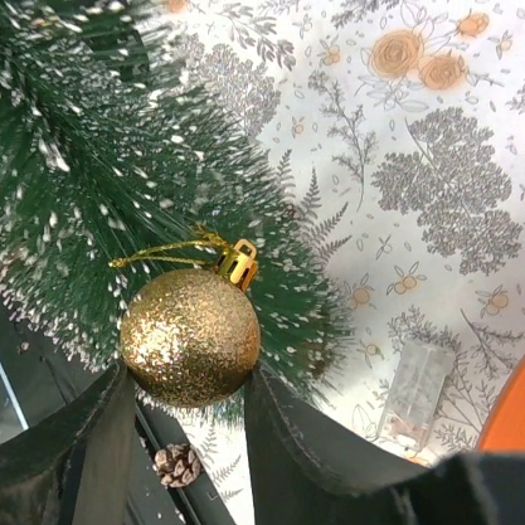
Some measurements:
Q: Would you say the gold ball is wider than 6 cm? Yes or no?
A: no
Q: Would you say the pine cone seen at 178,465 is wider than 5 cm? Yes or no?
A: no
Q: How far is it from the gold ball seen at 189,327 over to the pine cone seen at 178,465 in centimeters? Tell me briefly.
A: 34.0 cm
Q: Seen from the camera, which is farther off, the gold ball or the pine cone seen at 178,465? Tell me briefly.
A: The more distant is the pine cone.
